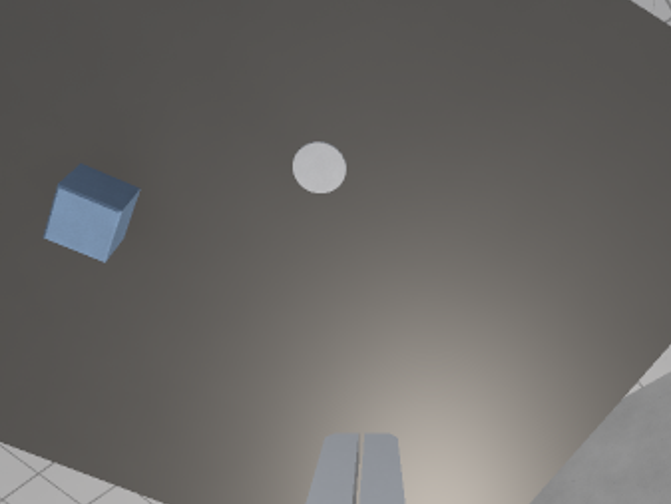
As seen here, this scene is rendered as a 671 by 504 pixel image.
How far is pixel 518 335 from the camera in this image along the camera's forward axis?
38.7 cm

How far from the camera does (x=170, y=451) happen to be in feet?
1.445

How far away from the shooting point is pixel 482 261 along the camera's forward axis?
36.9 centimetres

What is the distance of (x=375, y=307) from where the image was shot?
0.386 metres

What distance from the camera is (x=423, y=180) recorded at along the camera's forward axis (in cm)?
35.3

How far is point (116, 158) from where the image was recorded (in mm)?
360

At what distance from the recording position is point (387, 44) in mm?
326

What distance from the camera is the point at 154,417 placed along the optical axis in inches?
16.91
